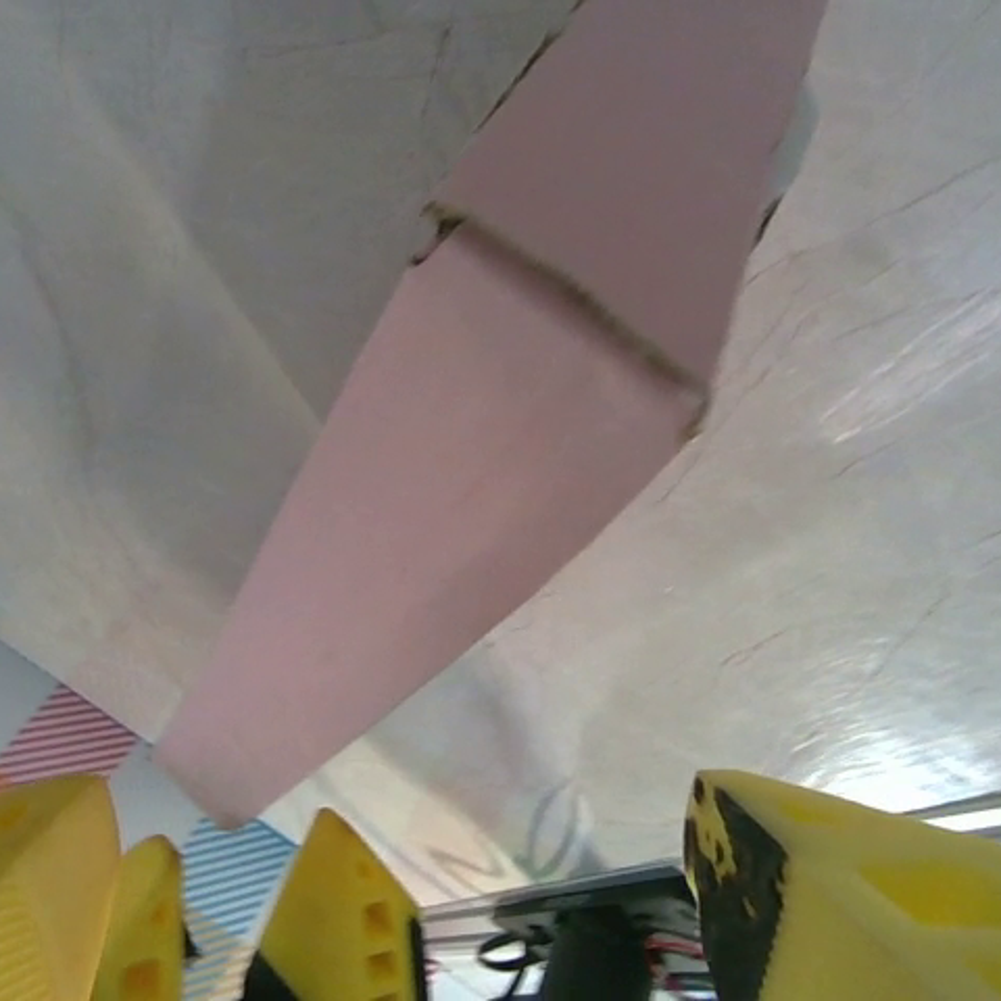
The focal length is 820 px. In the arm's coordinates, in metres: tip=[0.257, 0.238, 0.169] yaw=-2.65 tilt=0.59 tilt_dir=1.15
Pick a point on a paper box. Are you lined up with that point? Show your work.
Paper box: at (499, 397)
Where the gripper would land: (484, 650)
Offset right in the picture: about -0.002 m
Offset up in the picture: about 0.041 m
Picture right, in the arm's axes = (cos(yaw), sin(yaw)) = (cos(-2.65), sin(-2.65)) = (-0.882, -0.472)
Picture up, in the arm's axes = (-sin(yaw), cos(yaw)) = (0.472, -0.882)
Move = offset right * picture right + offset up * picture up = -0.002 * (-0.882, -0.472) + 0.041 * (0.472, -0.882) = (0.021, -0.035) m
Goal = tip + move = (0.257, 0.238) + (0.021, -0.035) = (0.278, 0.203) m
Distance to move = sqrt(0.021^2 + (-0.035)^2) = 0.041 m
Lined up (within 0.02 m)? 0.041 >= 0.02, so no
